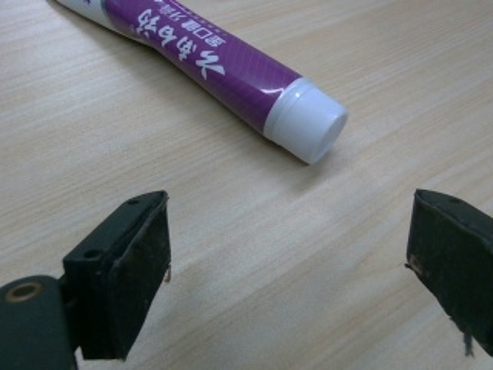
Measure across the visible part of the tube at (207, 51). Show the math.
True size ≈ 2.5 cm
Edges: (191, 77), (222, 29)
Size in the image = √((222 − 191)² + (77 − 29)²) = 57 px
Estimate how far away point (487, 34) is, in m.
0.209
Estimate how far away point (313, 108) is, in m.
0.129
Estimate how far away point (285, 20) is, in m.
0.200
